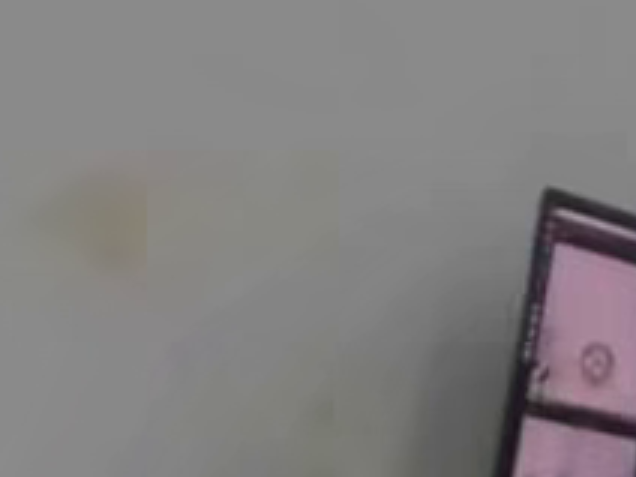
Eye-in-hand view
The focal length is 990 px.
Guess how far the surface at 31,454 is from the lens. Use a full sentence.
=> From the lens, the surface at 31,454 is about 67.6 centimeters away.
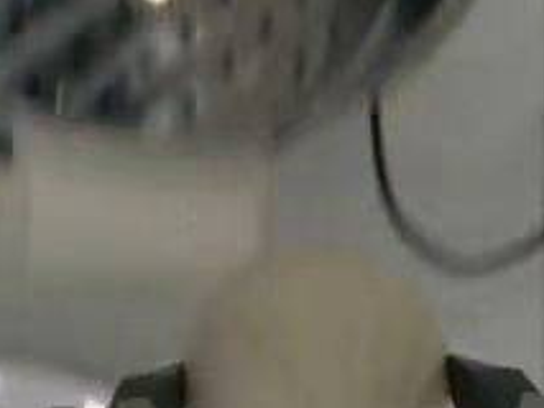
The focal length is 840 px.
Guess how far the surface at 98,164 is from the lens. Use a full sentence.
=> From the lens, the surface at 98,164 is about 27.1 centimeters away.
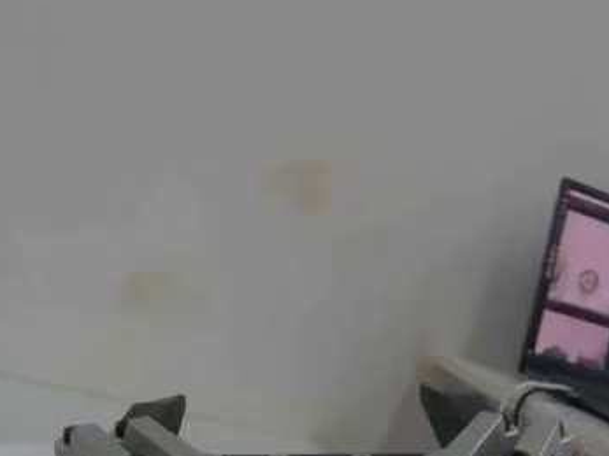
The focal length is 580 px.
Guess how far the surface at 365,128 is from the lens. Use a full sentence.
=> From the lens, the surface at 365,128 is about 76.2 centimeters away.
